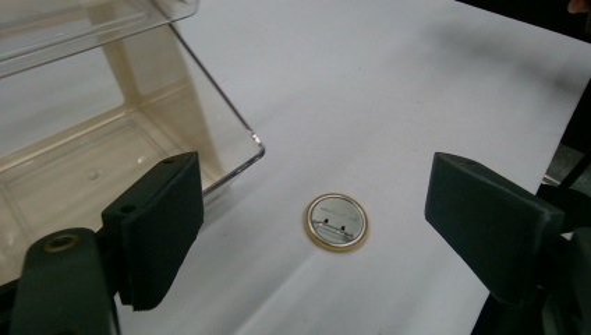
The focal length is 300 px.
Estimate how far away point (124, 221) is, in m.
0.066
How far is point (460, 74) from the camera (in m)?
0.338
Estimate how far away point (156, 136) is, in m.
0.245
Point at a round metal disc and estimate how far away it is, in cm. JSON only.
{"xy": [338, 225], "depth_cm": 20.7}
